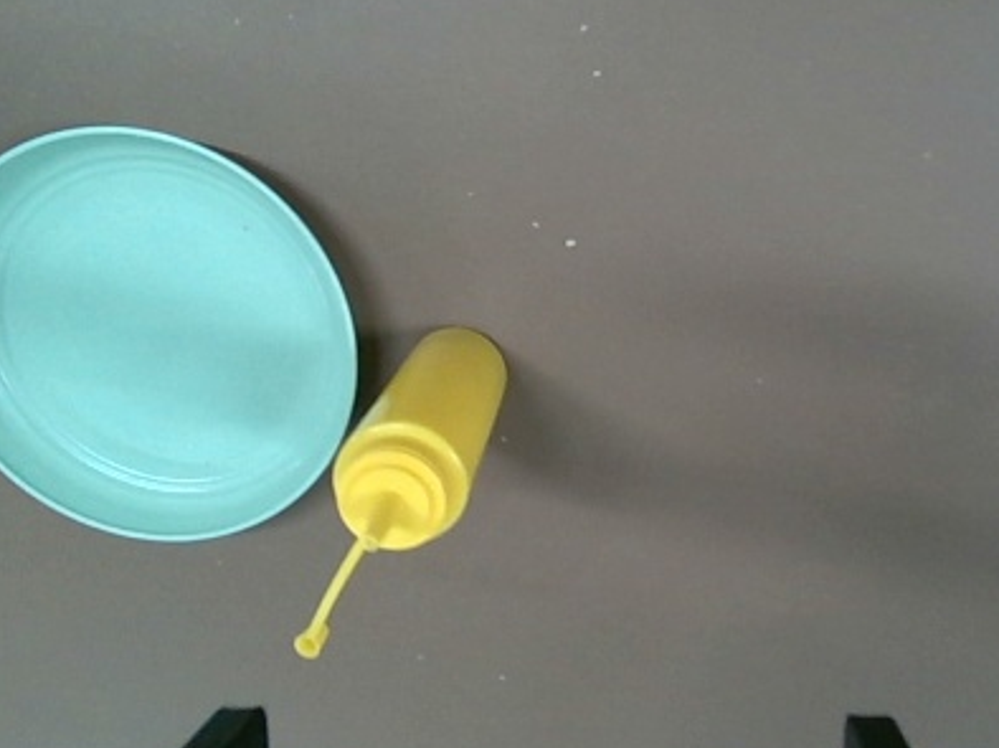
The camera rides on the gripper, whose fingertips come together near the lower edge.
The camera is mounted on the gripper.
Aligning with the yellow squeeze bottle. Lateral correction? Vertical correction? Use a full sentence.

The horizontal and vertical correction to target the yellow squeeze bottle is 0.065 meters left and 0.009 meters up.

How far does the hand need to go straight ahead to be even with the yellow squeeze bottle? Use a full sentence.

The along-axis distance from the fingertips to the yellow squeeze bottle works out to 0.182 meters.

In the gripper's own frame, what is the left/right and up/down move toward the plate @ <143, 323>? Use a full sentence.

Along its own axes, the gripper should go toward the plate @ <143, 323> by 0.220 meters left and 0.051 meters up.

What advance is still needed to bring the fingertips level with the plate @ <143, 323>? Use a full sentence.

Along where the gripper points, the separation between its tips and the plate @ <143, 323> is 0.315 meters.

